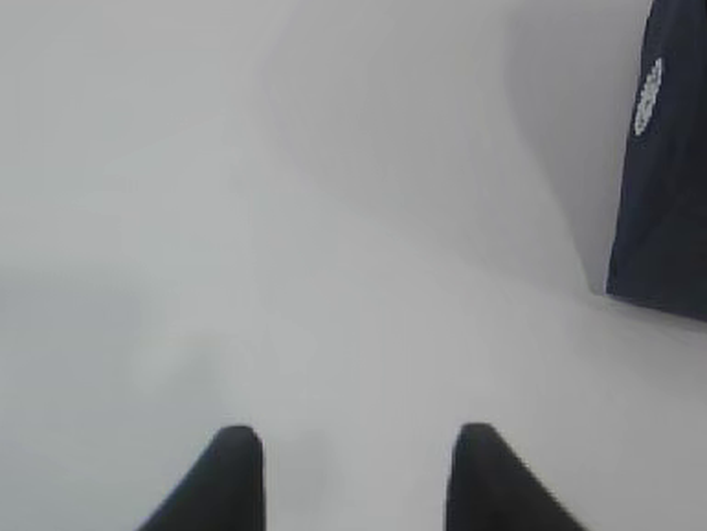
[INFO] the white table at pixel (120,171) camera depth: 47.8 centimeters
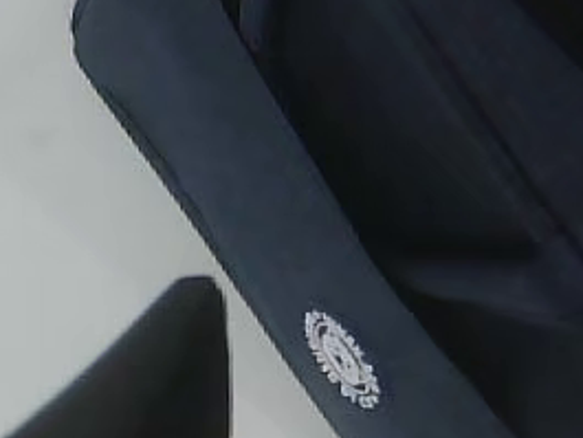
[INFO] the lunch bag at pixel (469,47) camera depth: 22.1 centimeters
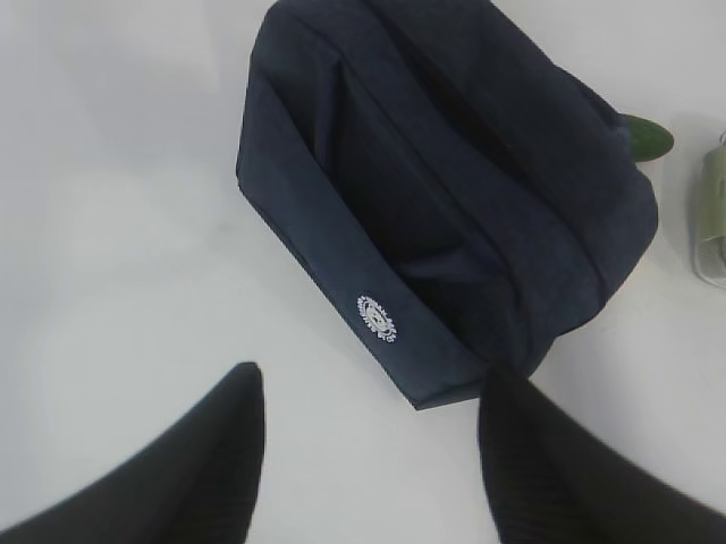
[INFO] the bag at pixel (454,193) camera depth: 23.0 centimeters
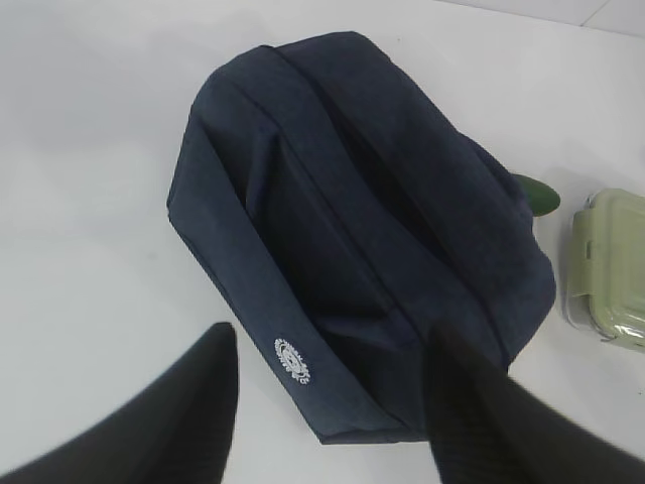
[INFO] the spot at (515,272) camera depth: 25.4 centimeters
